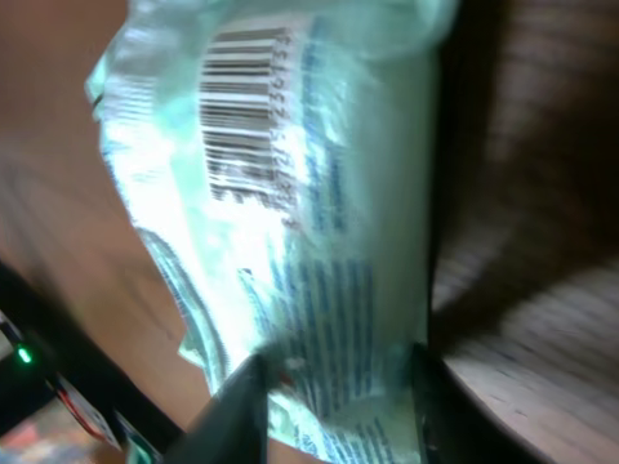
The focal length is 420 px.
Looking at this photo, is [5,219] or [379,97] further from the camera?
[5,219]

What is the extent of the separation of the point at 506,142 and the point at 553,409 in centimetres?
5.7

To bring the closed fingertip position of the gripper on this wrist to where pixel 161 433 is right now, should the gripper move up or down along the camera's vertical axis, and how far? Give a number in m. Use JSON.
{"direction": "down", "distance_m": 0.113}

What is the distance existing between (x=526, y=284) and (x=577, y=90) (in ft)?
0.11

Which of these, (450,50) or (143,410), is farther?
(143,410)

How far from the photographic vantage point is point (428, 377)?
3.00 inches

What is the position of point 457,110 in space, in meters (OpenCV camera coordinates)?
(0.024, -0.020, 0.067)

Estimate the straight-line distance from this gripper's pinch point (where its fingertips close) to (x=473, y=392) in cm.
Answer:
3.4

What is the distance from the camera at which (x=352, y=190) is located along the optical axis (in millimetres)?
67

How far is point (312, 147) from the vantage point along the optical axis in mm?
64

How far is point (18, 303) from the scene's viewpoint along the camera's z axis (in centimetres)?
40.5

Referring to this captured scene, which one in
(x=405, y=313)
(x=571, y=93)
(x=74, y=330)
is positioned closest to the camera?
(x=571, y=93)

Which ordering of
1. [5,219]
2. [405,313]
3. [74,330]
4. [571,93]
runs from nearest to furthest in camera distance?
1. [571,93]
2. [405,313]
3. [5,219]
4. [74,330]

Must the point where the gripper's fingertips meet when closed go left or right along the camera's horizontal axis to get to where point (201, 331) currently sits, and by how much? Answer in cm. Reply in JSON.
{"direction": "left", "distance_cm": 3.2}

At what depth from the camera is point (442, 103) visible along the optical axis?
0.07m

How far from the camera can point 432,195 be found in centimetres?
7.7

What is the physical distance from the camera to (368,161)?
6.5 centimetres

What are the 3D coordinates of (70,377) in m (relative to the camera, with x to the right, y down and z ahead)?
(-0.196, 0.119, 0.351)

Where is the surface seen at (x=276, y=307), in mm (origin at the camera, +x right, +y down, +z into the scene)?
(-6, 15, 83)

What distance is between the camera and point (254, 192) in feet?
0.24

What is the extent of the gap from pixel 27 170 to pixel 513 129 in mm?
244

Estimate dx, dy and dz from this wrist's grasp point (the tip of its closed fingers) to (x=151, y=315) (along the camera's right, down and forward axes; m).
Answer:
(-0.084, 0.008, 0.120)

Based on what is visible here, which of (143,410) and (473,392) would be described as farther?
(143,410)

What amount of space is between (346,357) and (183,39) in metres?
0.07

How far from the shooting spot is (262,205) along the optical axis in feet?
0.24
